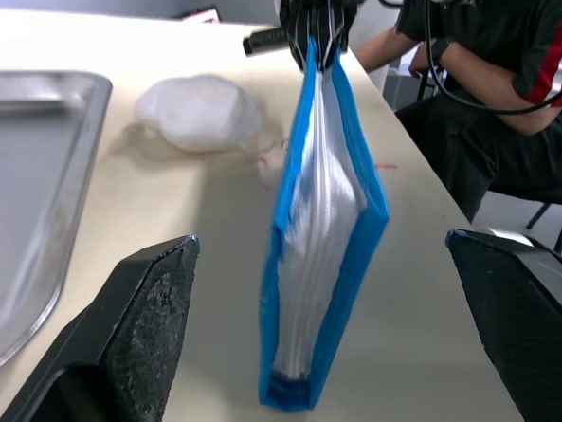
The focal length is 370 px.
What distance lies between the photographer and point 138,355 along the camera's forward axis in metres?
0.066

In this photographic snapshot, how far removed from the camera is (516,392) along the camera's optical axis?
0.074 m

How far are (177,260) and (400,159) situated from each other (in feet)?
0.775

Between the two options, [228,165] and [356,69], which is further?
[356,69]

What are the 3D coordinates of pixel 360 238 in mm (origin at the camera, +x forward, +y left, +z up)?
(113, -24, -8)

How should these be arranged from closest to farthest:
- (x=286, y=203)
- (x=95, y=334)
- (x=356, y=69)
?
(x=95, y=334) < (x=286, y=203) < (x=356, y=69)

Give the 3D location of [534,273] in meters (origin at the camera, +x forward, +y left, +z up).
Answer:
(0.067, -0.047, -0.012)

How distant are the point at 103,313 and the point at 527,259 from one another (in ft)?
0.255

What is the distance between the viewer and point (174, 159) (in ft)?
0.906

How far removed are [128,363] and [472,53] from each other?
92.2cm

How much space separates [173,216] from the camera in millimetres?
225

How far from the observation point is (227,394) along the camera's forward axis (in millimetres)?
143

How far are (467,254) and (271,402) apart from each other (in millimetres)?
85

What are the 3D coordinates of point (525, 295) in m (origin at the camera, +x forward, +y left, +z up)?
(0.069, -0.046, -0.016)

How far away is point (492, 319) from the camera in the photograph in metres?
0.081

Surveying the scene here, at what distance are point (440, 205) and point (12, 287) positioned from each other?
238 mm

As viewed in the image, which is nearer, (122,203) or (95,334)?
(95,334)

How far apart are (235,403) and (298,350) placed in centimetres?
3.8

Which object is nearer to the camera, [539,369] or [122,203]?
[539,369]

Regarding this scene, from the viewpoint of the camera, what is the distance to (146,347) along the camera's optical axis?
68 millimetres

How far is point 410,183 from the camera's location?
0.262m

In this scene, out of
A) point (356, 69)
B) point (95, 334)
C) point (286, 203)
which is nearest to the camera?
point (95, 334)

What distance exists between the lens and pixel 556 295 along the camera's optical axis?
0.063m
